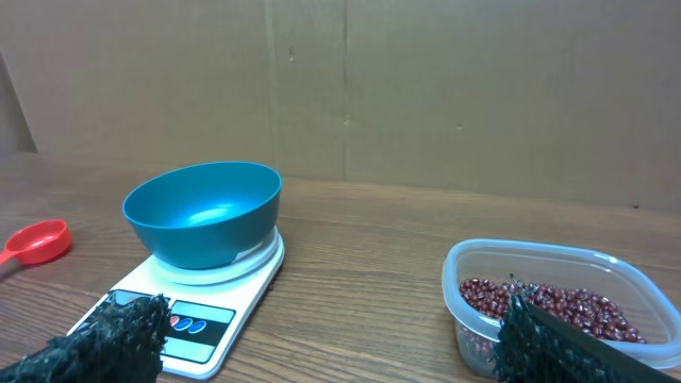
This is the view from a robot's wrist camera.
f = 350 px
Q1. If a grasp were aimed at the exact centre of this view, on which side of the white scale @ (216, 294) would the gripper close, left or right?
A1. right

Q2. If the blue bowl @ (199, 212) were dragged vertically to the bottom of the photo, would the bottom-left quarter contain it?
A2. yes

